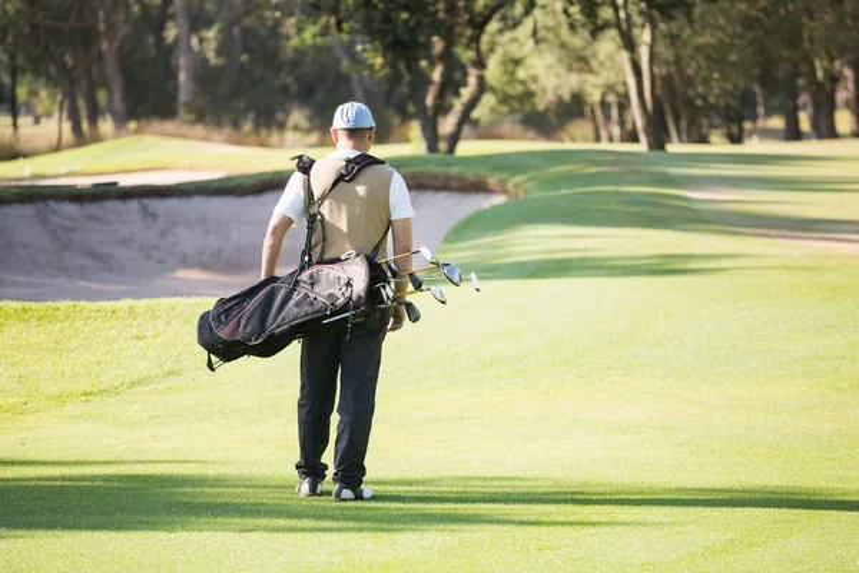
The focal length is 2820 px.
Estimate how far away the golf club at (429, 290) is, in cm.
1379.7
